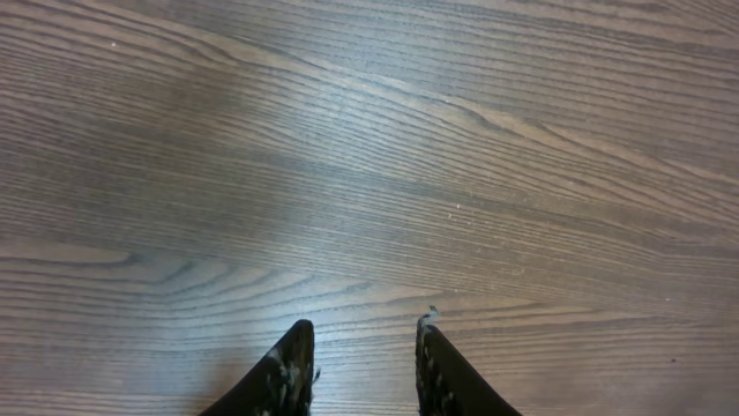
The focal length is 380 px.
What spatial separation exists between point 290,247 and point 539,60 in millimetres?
252

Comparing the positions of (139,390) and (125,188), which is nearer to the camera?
(125,188)

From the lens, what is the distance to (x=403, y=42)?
27.6 centimetres

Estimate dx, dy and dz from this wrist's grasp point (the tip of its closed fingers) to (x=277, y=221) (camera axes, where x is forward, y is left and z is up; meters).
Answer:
(0.194, 0.071, 0.024)

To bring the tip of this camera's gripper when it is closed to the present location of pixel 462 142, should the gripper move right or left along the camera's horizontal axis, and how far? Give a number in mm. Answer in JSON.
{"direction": "right", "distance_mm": 76}

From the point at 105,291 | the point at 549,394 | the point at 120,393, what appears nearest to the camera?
the point at 105,291

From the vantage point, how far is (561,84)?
31.4 cm

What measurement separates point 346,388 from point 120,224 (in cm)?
23.3

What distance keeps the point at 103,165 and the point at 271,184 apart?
112 mm

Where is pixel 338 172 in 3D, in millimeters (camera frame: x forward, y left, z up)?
(290, 25, 28)

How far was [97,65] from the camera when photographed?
0.776 feet

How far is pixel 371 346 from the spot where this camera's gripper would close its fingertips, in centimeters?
25.9

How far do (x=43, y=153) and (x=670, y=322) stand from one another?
605 millimetres

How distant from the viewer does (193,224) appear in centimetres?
27.5

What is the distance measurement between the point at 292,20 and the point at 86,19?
0.413 ft

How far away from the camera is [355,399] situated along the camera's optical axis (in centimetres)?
34.9

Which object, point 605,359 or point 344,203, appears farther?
point 605,359

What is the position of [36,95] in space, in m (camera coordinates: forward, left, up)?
(0.233, 0.210, 0.071)

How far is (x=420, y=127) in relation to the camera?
29.6cm

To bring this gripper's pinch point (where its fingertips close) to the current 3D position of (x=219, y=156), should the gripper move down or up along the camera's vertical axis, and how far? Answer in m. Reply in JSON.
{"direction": "up", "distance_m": 0.071}

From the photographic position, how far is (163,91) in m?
0.249

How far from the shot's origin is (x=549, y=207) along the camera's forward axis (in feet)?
1.125

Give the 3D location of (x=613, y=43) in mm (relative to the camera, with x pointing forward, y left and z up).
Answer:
(315, -206, 141)

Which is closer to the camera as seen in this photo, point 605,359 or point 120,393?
point 120,393

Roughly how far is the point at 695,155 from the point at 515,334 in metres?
0.251

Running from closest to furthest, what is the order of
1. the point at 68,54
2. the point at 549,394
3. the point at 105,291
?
the point at 68,54 → the point at 105,291 → the point at 549,394

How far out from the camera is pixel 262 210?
28.4 cm
